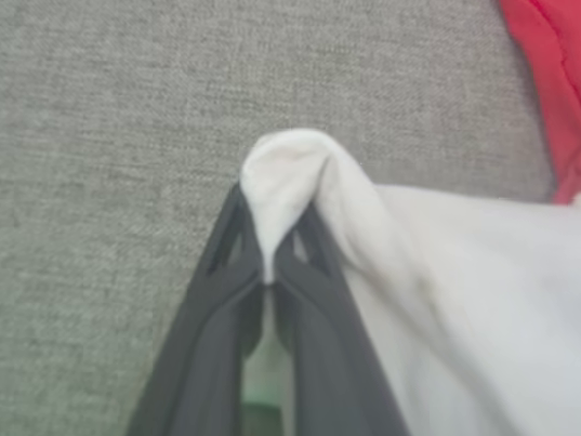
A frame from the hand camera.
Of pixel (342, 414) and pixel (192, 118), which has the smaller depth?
pixel (342, 414)

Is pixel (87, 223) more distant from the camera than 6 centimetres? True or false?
true

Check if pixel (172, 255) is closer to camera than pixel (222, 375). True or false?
false

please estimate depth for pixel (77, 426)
about 9.0 centimetres

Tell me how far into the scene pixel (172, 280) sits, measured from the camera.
about 10.1 centimetres

